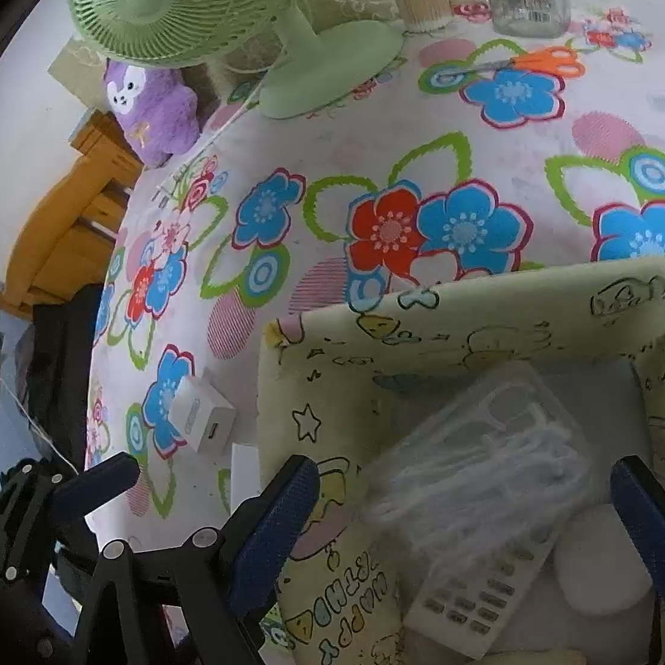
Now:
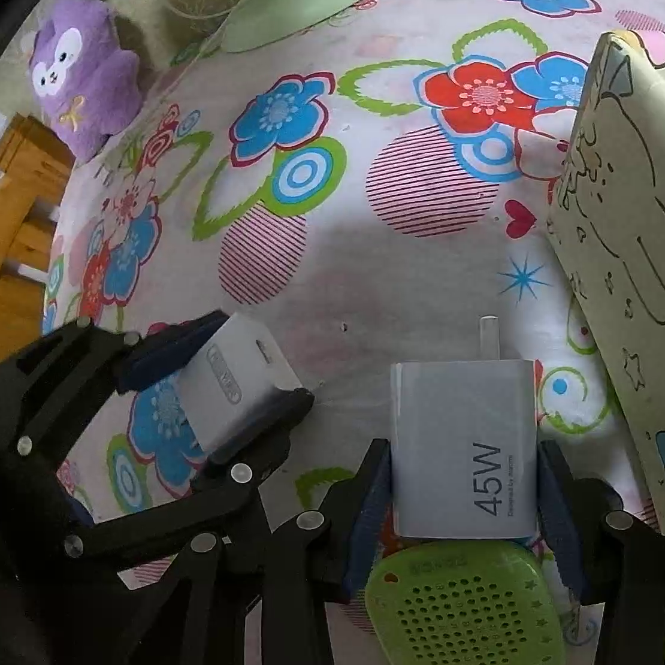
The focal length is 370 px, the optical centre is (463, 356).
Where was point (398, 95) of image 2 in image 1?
[335, 218]
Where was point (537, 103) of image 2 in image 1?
[423, 244]
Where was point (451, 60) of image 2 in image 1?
[385, 184]
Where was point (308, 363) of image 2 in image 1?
[236, 408]
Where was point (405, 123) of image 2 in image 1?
[328, 250]
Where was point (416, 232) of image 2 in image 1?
hidden
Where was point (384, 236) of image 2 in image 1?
hidden
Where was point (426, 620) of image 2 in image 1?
hidden
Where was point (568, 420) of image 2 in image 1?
hidden
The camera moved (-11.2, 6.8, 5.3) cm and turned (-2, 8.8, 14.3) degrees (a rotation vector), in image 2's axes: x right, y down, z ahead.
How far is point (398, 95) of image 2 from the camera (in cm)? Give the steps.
Same point in image 1: (335, 218)
Lens distortion: too large to triangulate
Depth ≈ 16.3 cm
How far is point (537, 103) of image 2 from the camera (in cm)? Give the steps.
Same point in image 1: (423, 244)
Lens distortion: too large to triangulate
Depth ≈ 15.6 cm
